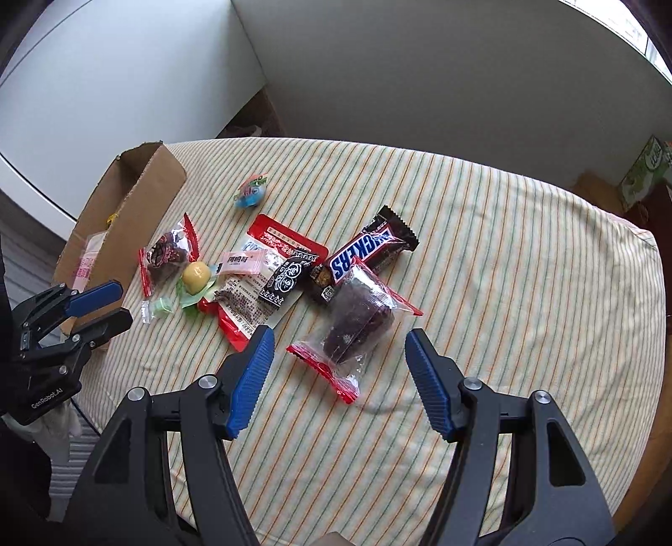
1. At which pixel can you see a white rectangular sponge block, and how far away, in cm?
not visible
2. Which lies at the greater depth: the dark cake packet at (357, 324) or the surface at (152, 297)?
surface at (152, 297)
